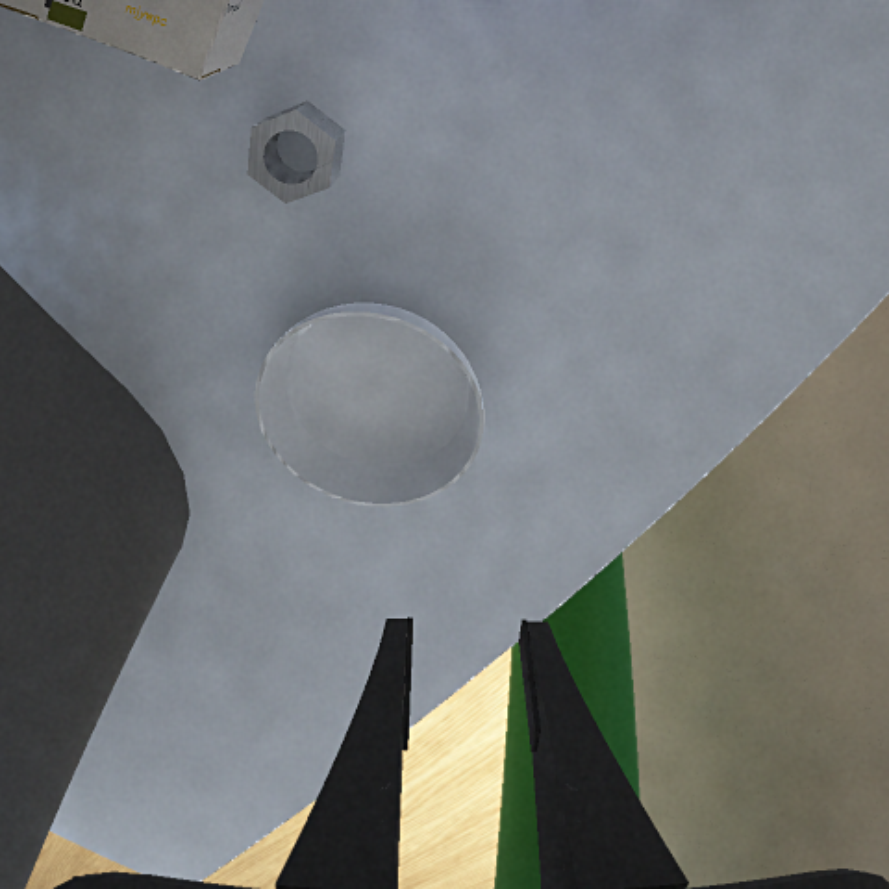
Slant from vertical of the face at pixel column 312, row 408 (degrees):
90
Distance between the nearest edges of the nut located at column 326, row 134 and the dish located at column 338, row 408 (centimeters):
2.7
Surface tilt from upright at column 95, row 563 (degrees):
0
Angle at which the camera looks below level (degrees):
54
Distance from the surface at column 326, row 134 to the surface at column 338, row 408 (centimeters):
7.5
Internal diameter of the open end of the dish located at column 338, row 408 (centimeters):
5.6
